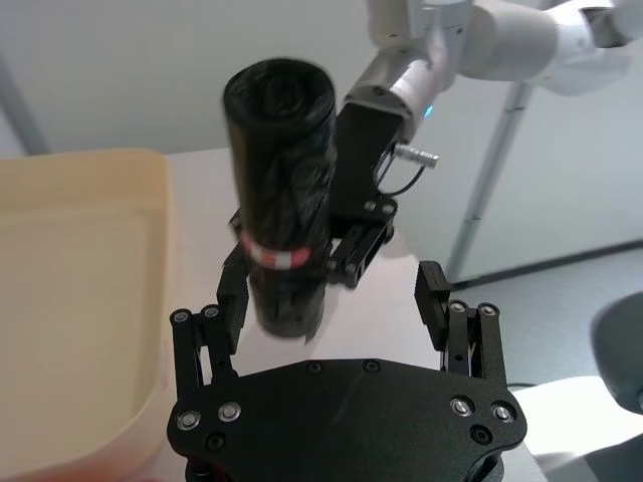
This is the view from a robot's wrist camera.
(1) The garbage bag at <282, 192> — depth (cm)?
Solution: ~13.9 centimetres
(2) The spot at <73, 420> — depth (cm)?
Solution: ~33.7 centimetres
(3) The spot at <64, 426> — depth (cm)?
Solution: ~33.3 centimetres
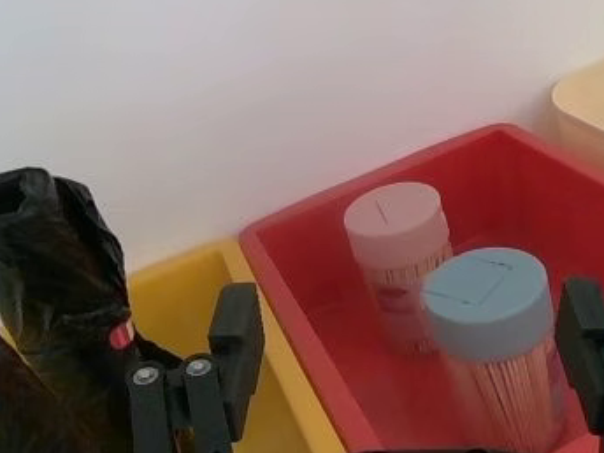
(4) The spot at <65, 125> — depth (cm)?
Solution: ~35.1 centimetres
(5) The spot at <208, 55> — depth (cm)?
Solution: ~36.5 centimetres
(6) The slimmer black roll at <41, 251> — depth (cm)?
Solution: ~27.1 centimetres
